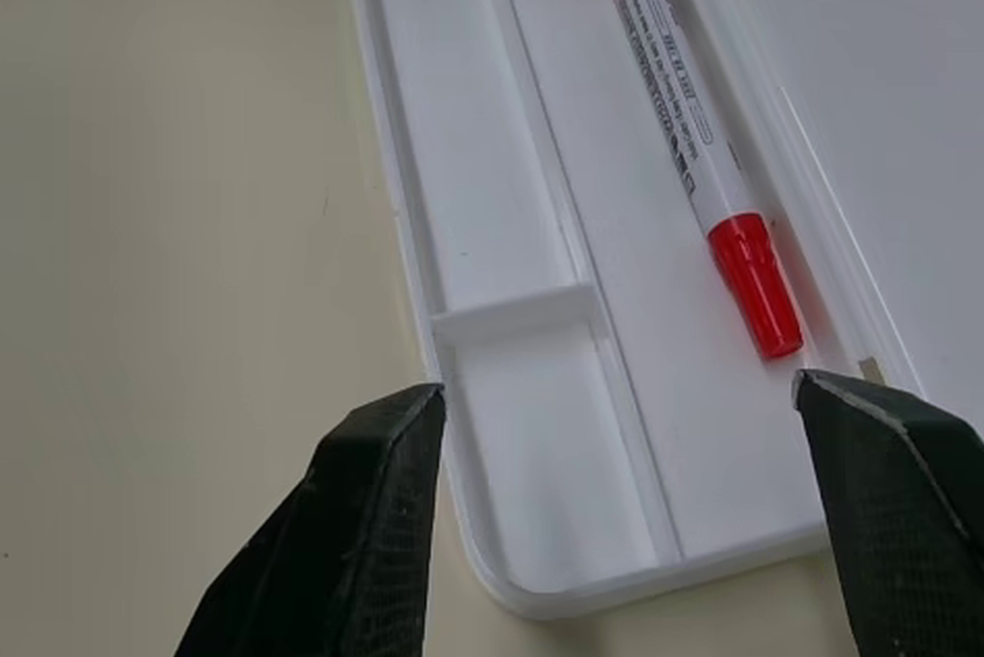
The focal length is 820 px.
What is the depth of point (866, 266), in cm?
17.7
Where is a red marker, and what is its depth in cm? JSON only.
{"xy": [728, 214], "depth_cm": 18.4}
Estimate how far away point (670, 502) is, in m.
0.168
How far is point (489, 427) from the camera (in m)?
0.174
